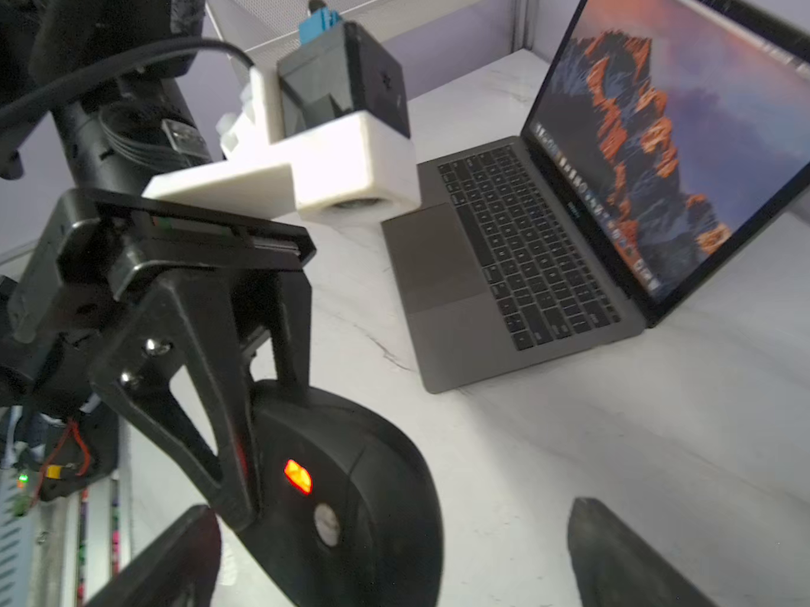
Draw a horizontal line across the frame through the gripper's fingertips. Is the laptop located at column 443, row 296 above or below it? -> Above
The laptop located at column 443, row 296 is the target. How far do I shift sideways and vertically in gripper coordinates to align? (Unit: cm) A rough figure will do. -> right: 5, down: 10
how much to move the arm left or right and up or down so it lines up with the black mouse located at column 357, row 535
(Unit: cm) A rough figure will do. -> left: 1, down: 1
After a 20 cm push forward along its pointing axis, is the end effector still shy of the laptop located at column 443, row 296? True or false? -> True
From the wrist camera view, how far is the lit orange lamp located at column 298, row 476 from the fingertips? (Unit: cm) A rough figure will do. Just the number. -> 3
